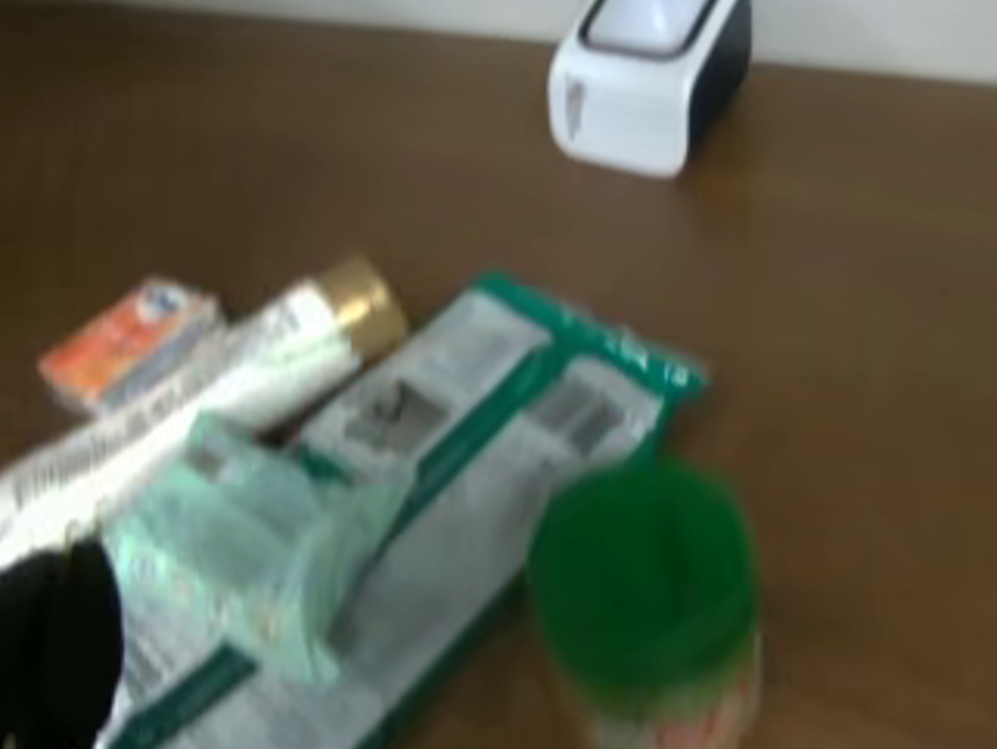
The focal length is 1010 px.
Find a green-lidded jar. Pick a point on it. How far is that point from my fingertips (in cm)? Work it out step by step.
Where the fingertips would meet: at (588, 615), depth ≈ 9.5 cm
Green-lidded jar: at (644, 585), depth ≈ 27.7 cm
Ahead = object depth - fingertip depth = 27.7 - 9.5 = 18.2 cm
Right of the fingertips ≈ 1.5 cm
Down from the fingertips ≈ 5.9 cm
Distance = sqrt(ahead^2 + right^2 + down^2) = sqrt(18.2^2 + 1.5^2 + 5.9^2) = 19.2 cm
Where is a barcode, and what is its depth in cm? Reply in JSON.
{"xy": [576, 408], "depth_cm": 42.0}
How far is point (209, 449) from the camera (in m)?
0.389
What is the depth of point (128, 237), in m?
0.598
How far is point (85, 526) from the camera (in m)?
0.402
